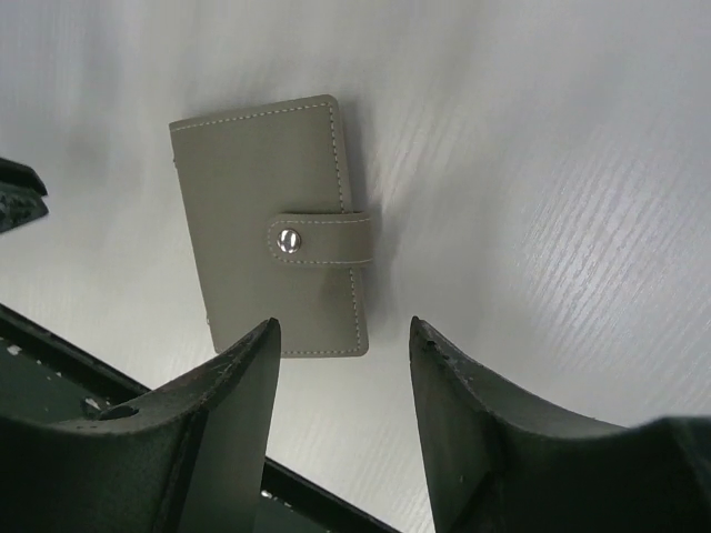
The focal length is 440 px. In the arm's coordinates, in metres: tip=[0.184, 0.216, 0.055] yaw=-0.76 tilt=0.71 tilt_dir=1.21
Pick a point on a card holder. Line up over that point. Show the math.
Card holder: at (282, 247)
Spot straight below the gripper: (369, 303)
Gap right in the picture ≈ -0.033 m
Gap up in the picture ≈ 0.022 m
Picture right, in the arm's axes = (cos(yaw), sin(yaw)) = (cos(-0.76), sin(-0.76)) = (0.725, -0.689)
Picture up, in the arm's axes = (-sin(yaw), cos(yaw)) = (0.689, 0.725)
Move = gap right × picture right + gap up × picture up = -0.033 × (0.725, -0.689) + 0.022 × (0.689, 0.725) = (-0.009, 0.039) m
Goal = tip + move = (0.184, 0.216) + (-0.009, 0.039) = (0.175, 0.255) m
Distance to move = √((-0.009)² + 0.039²) = 0.040 m
Lined up already (within 0.02 m)? 0.040 ≥ 0.02, so no
